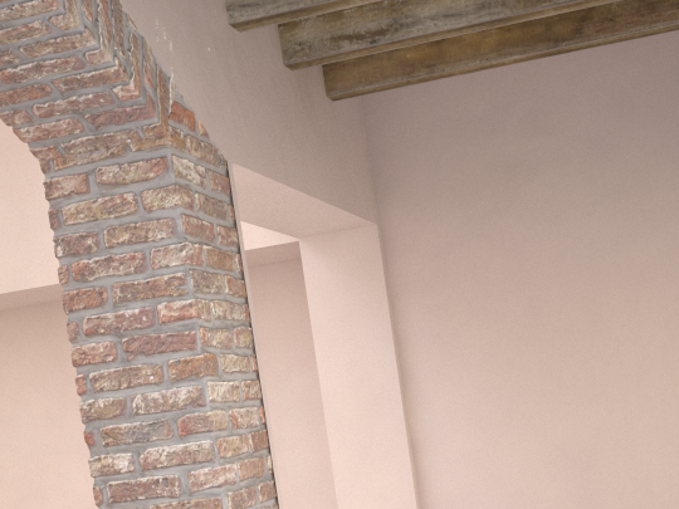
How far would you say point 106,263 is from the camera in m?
3.28

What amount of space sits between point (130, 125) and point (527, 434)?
2695 mm

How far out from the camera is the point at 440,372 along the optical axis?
210 inches

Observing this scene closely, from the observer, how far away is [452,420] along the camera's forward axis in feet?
17.4

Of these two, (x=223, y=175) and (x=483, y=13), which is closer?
(x=223, y=175)

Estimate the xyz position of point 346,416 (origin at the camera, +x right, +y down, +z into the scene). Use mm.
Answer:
(30, 764, 5372)

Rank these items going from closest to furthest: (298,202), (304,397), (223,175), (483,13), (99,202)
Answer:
1. (99,202)
2. (223,175)
3. (483,13)
4. (298,202)
5. (304,397)

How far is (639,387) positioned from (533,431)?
0.52 metres

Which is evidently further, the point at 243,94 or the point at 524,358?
the point at 524,358

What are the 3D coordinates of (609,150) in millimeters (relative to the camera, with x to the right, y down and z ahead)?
(1206, -456, 5206)

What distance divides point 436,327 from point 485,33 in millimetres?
1353

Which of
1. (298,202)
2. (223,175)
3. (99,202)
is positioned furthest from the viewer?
(298,202)

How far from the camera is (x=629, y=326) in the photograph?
5.11m

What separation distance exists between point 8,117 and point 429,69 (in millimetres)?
2062

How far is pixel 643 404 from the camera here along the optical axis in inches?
199

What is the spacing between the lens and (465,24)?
13.9ft

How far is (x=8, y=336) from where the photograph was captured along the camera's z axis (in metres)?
6.76

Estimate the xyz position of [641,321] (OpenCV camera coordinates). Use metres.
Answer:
(1.36, 0.29, 5.10)

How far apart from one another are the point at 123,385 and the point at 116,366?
57mm

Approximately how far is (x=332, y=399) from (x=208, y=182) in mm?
2132

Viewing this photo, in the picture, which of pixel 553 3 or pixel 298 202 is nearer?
pixel 553 3

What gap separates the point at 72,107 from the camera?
10.4 ft

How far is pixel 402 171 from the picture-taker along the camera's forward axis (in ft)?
17.9
